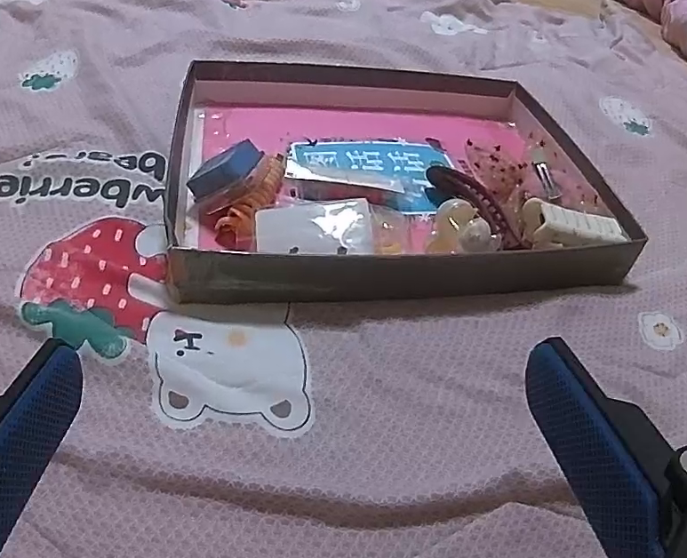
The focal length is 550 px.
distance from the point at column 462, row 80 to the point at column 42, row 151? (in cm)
36.5

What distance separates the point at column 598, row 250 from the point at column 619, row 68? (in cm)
43.3

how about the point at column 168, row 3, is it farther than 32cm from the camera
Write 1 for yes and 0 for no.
1

